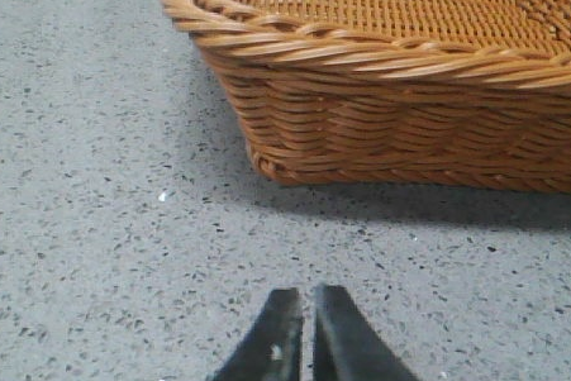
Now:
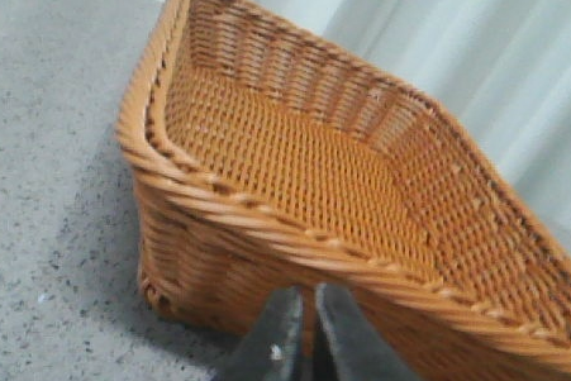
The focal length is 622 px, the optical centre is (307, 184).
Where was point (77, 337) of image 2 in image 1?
[206, 221]
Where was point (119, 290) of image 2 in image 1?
[234, 171]
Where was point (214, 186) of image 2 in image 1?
[276, 26]
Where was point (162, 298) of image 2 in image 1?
[277, 166]
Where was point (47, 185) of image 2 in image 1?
[140, 97]
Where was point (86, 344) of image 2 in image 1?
[216, 226]
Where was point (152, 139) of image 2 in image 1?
[199, 1]
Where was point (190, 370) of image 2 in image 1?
[325, 224]
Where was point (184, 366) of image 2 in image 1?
[317, 223]
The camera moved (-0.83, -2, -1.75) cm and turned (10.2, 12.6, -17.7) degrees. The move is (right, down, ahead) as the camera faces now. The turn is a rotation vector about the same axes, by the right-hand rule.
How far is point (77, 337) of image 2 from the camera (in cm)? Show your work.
Same point in image 1: (206, 221)
Lens distortion: small
With the camera's turn undone = (206, 221) rotated by (-10.2, -12.6, 17.7) degrees = (30, 281)
Shift in y = 281 - 337 = -56 px
Pixels from centre = 281 - 184 = 97 px
Depth = (focal length × move down - pixels from centre × move ahead) / shift = (622 × (-2) - 97 × (-1.75)) / (-56) = (-1244 - (-169.75)) / (-56) = -1074.25 / (-56) = 19.2 cm
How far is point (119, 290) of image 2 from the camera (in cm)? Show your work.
Same point in image 1: (234, 171)
Lens distortion: small
With the camera's turn undone = (234, 171) rotated by (-10.2, -12.6, 17.7) degrees = (80, 238)
Shift in y = 238 - 290 = -52 px
Pixels from centre = 238 - 184 = 54 px
Depth = (focal length × move down - pixels from centre × move ahead) / shift = (622 × (-2) - 54 × (-1.75)) / (-52) = (-1244 - (-94.5)) / (-52) = -1149.5 / (-52) = 22.1 cm
